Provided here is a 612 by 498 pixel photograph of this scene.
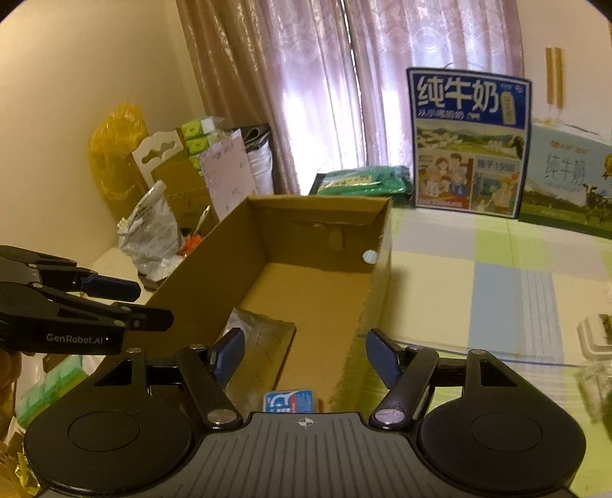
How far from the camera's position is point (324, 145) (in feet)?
4.91

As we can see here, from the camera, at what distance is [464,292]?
0.37 meters

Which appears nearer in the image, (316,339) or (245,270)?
(316,339)

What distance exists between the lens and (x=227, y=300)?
1.317ft

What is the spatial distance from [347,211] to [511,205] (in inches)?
14.25

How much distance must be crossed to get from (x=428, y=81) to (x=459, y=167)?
169mm

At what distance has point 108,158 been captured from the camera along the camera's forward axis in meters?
1.06

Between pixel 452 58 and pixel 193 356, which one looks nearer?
pixel 193 356

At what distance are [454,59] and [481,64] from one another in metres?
0.13

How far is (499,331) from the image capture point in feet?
0.99

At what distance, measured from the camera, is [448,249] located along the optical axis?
1.438ft

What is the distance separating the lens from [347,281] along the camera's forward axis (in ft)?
1.40

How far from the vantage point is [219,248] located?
0.37m

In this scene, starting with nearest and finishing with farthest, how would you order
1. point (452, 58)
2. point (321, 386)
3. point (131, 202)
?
point (321, 386) < point (452, 58) < point (131, 202)

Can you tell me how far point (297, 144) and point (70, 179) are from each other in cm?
128.0

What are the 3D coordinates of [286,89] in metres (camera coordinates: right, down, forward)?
(-0.100, -0.948, 1.344)

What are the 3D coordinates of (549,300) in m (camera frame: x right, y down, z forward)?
(0.365, 0.053, 0.308)
